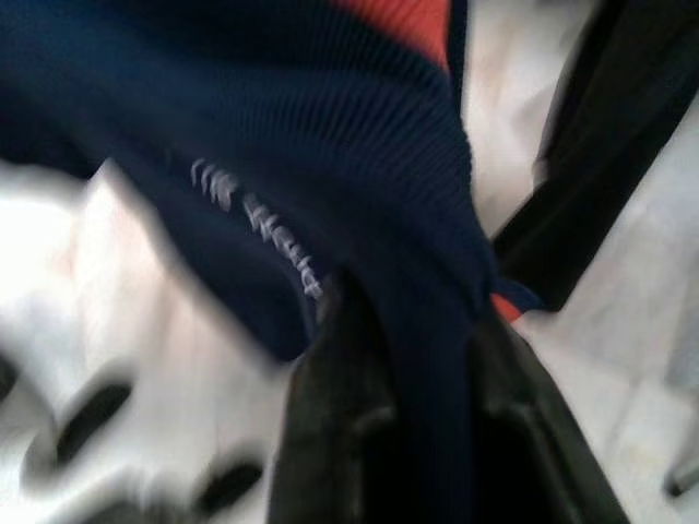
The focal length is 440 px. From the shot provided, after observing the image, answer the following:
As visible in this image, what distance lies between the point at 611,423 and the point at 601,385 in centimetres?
6.8

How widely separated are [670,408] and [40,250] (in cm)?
126.0

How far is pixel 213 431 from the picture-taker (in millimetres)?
765

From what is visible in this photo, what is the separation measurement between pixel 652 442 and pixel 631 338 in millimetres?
190

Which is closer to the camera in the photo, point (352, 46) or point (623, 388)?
point (352, 46)

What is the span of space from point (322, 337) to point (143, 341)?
0.85 metres

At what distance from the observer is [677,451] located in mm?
814

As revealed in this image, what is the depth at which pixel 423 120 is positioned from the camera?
6.2 centimetres

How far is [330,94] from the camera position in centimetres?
6.6

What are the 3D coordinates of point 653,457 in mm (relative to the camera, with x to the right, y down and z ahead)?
(557, 378, 809)

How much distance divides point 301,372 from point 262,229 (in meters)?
0.07

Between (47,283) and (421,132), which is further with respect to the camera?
(47,283)

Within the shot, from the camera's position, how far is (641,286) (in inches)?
35.31

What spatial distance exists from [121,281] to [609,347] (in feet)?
3.15

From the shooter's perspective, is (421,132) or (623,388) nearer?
(421,132)

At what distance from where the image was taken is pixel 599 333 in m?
0.87

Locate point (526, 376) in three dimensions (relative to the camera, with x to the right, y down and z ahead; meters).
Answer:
(0.025, 0.017, 0.062)

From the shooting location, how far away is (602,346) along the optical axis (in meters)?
0.86

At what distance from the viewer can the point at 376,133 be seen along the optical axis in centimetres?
6.3

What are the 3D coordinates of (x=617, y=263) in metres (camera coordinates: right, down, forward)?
(0.553, 0.021, 0.912)

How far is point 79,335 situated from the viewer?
811 millimetres
